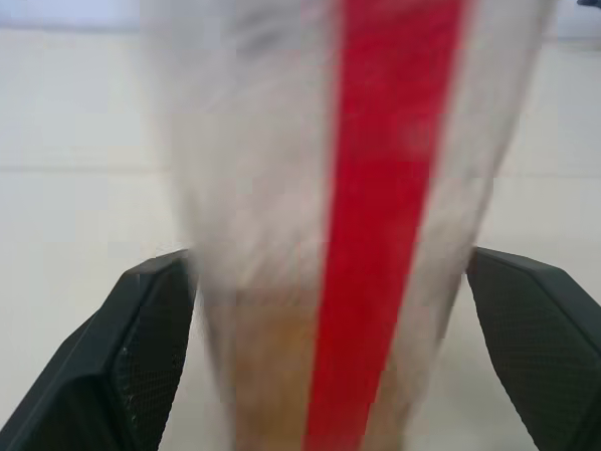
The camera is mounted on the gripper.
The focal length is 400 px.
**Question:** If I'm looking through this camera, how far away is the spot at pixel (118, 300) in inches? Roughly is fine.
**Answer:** 3

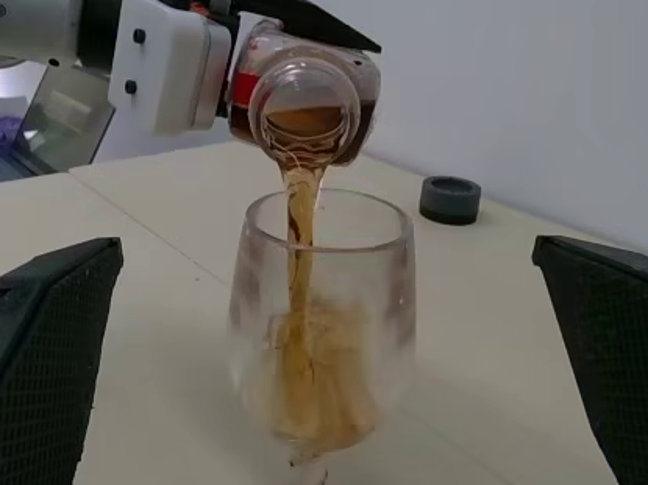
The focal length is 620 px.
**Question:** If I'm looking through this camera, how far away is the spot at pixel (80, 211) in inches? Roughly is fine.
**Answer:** 24

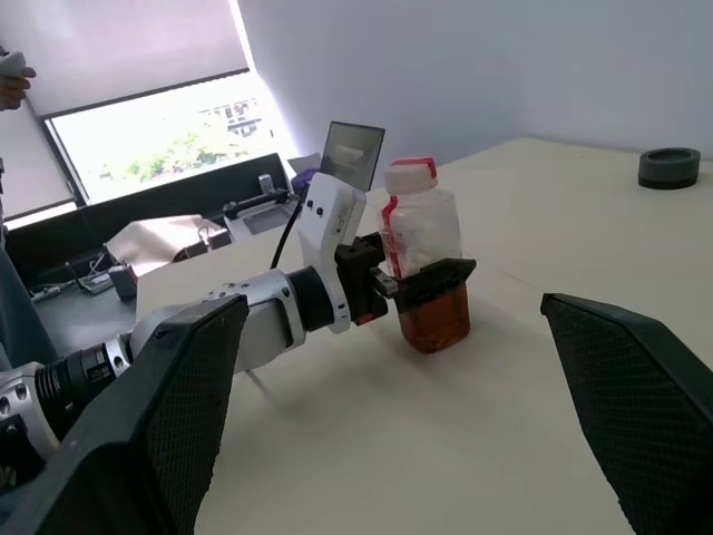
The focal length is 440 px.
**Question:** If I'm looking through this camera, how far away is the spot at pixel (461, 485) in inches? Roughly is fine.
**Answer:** 11

